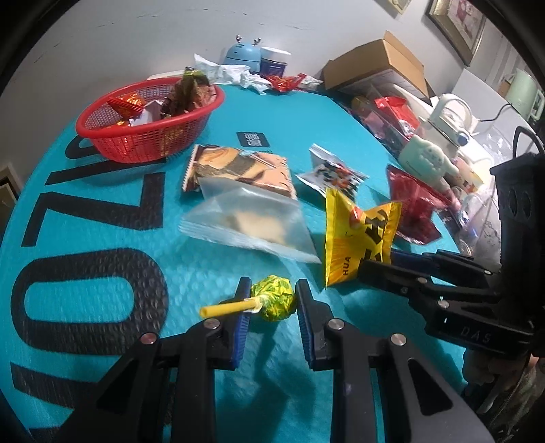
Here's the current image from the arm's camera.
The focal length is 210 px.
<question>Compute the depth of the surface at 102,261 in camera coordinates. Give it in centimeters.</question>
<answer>Around 12.1cm.</answer>
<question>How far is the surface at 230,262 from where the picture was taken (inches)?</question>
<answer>The camera is 5.9in from the surface at 230,262.</answer>
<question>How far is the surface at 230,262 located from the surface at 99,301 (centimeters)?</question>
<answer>Close to 10.6cm.</answer>
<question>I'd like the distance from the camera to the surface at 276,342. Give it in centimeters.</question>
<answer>I'd say 12.5cm.</answer>
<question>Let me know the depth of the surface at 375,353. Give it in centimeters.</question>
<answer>6.3cm or so.</answer>
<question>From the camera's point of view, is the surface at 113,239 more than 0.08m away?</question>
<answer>Yes</answer>
